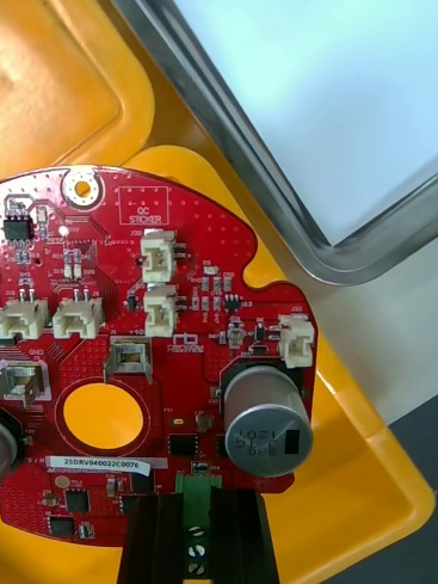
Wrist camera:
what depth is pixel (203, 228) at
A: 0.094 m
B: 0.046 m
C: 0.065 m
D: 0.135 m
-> A: 0.094 m
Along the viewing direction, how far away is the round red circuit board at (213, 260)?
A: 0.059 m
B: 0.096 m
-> B: 0.096 m
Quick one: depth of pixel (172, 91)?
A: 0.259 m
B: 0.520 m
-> A: 0.259 m
